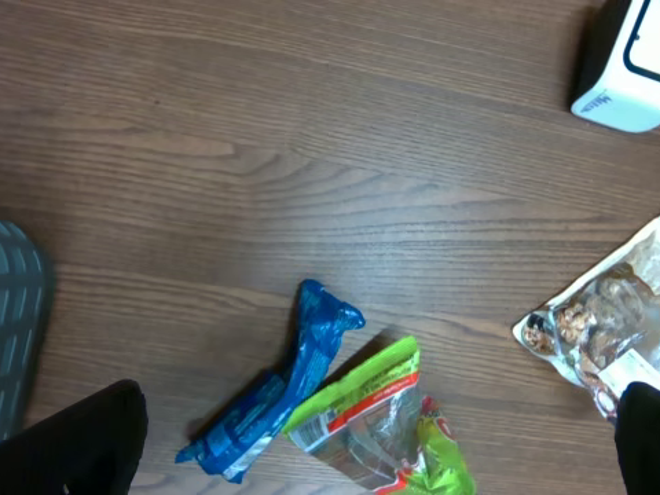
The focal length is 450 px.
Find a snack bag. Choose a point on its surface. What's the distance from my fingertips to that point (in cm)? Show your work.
Where the fingertips would meet: at (372, 407), depth: about 9.5 cm
Snack bag: at (367, 425), depth: about 34.5 cm
Ahead = object depth - fingertip depth = 34.5 - 9.5 = 25.0 cm
Right of the fingertips: about -0.6 cm
Down from the fingertips: about 10.3 cm
Distance = sqrt(ahead^2 + right^2 + down^2) = sqrt(25.0^2 + (-0.6)^2 + 10.3^2) = 27.0 cm
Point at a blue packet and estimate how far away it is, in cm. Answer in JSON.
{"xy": [230, 444], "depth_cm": 34.2}
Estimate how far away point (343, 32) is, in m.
0.406
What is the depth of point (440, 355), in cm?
41.4
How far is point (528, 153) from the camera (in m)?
0.435
